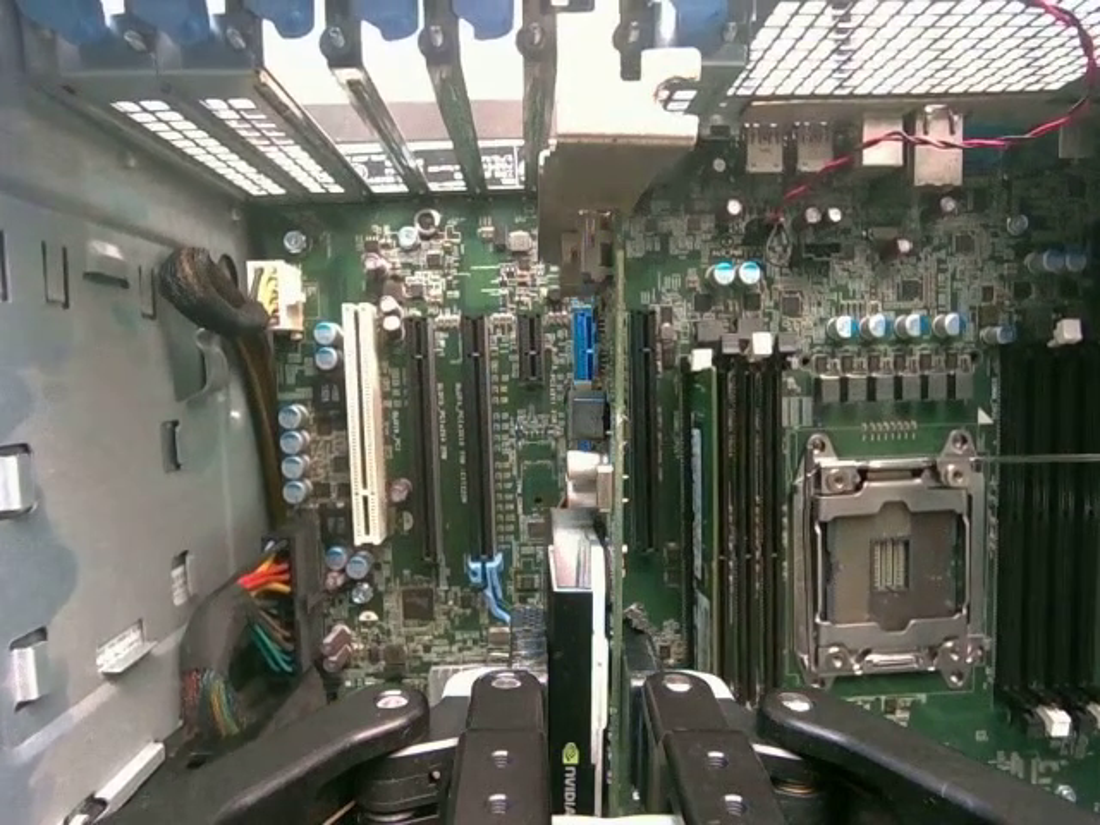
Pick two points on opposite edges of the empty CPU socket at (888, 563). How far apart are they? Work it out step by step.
True size: about 8.4 cm
Endpoints: (887, 458), (891, 673)
Size in the image = sqrt((891 - 887)^2 + (673 - 458)^2) = 215 px
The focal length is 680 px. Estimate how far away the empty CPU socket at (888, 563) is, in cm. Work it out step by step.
Distance from the camera = focal length * true size / size in the image = 680 * 8.4 / 215 = 26.6 cm
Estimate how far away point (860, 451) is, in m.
0.26
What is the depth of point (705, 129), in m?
0.22
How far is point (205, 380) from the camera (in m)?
0.21
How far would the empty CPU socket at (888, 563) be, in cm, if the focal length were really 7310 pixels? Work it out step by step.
Distance from the camera = focal length * true size / size in the image = 7310 * 8.4 / 215 = 285.6 cm
